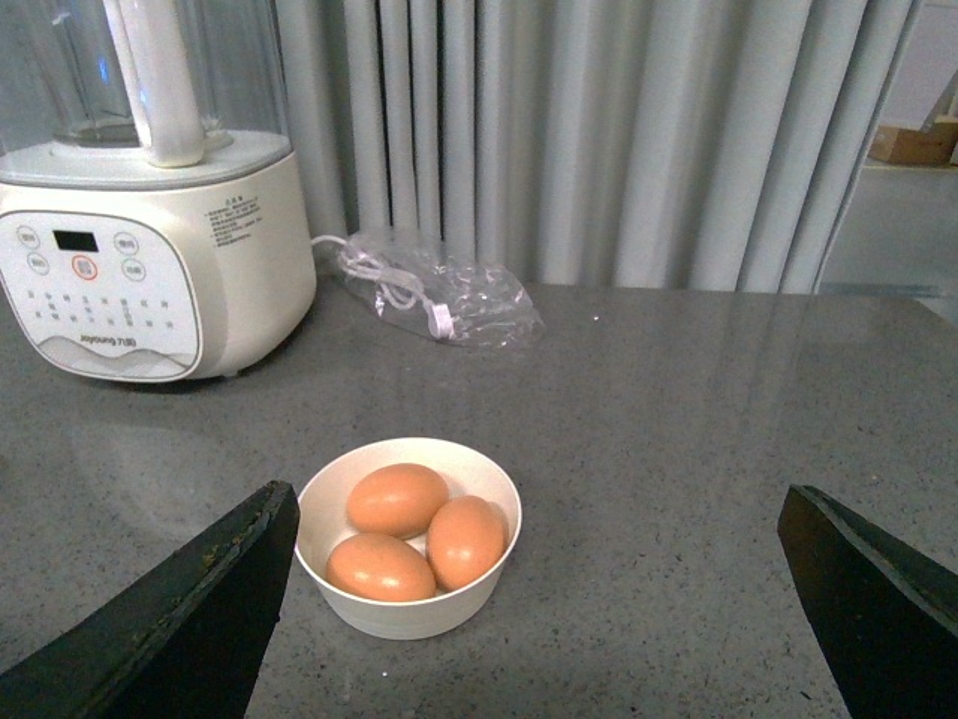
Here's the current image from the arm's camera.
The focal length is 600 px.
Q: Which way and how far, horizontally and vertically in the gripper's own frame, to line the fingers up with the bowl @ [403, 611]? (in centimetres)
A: 4.3 cm left, then 16.3 cm down
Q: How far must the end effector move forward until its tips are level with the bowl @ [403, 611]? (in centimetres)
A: approx. 10.3 cm
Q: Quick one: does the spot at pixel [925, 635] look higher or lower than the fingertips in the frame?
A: lower
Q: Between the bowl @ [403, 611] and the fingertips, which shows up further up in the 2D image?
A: the fingertips
